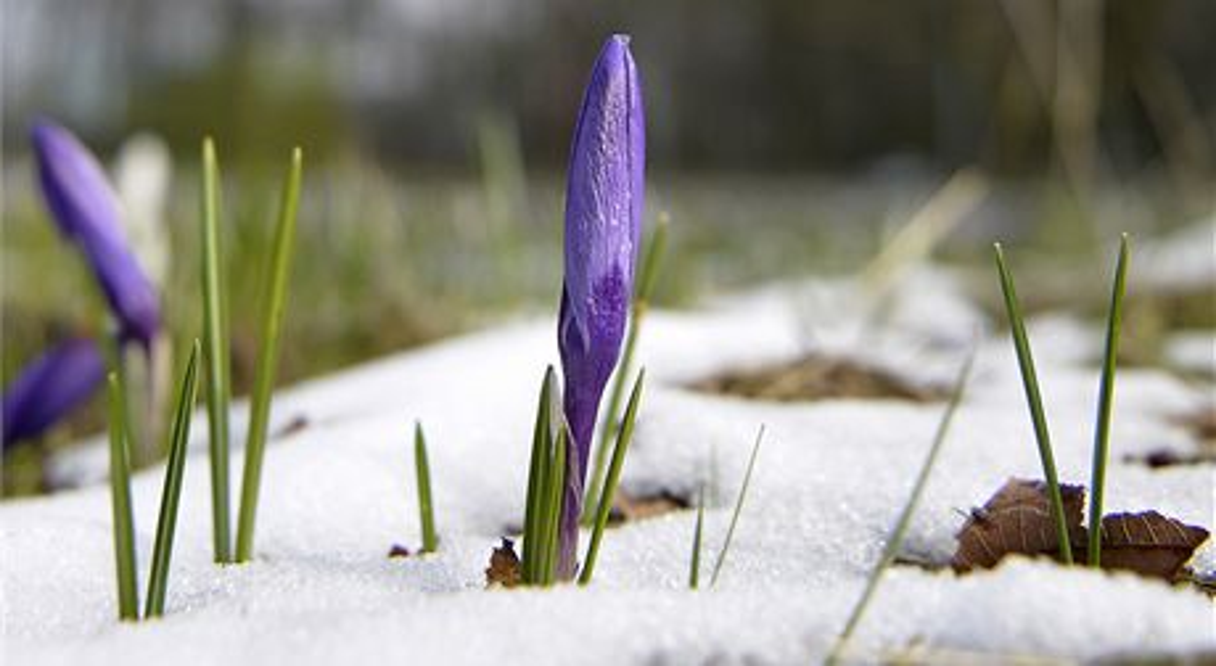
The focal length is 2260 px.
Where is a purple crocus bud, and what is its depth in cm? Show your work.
Location: (601, 257)
Edge pixels: (564, 574), (622, 35)
Size in the image = √((622 − 564)² + (574 − 35)²) = 542 px
Real size ≈ 8.9 cm
Depth = focal length × real size / size in the image = 2260 × 8.9 / 542 = 37.1 cm
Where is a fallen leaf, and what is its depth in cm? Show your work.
Location: (1016, 524)
Edge pixels: (955, 551), (1082, 498)
Size in the image = √((1082 − 955)² + (551 − 498)²) = 138 px
Real size ≈ 2.4 cm
Depth = focal length × real size / size in the image = 2260 × 2.4 / 138 = 39.3 cm
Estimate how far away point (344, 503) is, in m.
0.469
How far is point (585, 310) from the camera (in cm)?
37.6
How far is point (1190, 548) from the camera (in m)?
0.386
